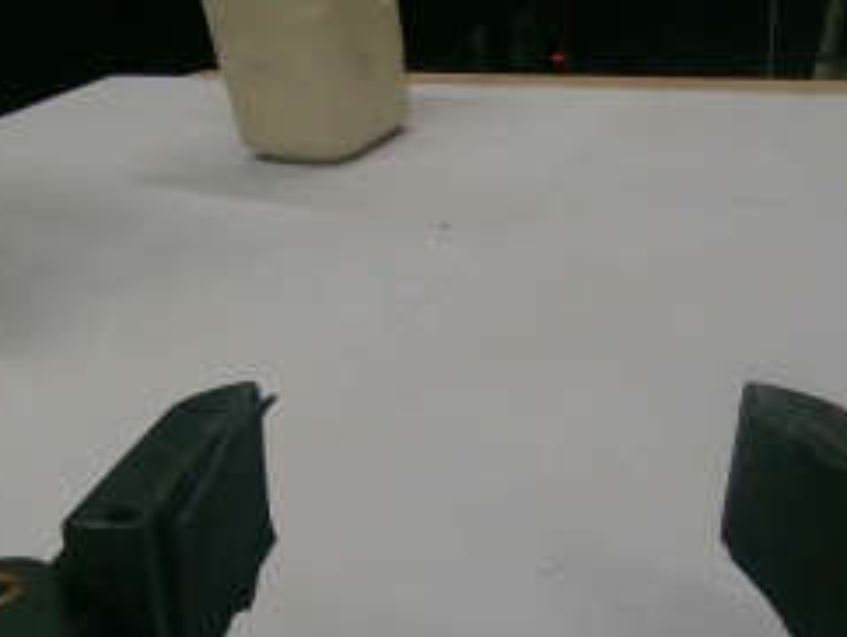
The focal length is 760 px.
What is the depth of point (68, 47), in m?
0.95
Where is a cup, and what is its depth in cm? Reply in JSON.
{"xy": [309, 78], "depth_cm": 37.7}
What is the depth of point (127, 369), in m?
0.26
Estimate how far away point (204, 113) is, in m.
0.53
